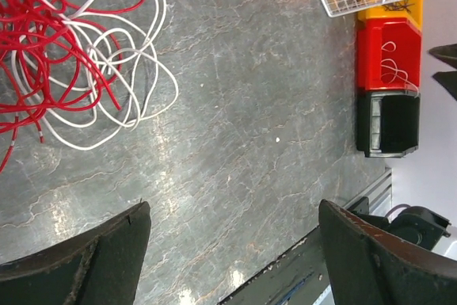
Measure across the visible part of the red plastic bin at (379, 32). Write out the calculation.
Actual size ~ 11.9 cm
Opposite edges: (388, 18), (388, 89)
Size in the image = 89 - 18 = 71 px
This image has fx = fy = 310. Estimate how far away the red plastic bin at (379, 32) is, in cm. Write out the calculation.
Distance = focal length * actual size / size in the image = 310 * 11.9 / 71 = 52.0 cm
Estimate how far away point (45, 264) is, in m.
0.074
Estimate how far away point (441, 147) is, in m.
0.714
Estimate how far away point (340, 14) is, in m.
0.463
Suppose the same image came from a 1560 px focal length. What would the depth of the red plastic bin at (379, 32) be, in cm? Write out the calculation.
Distance = focal length * actual size / size in the image = 1560 * 11.9 / 71 = 261.5 cm
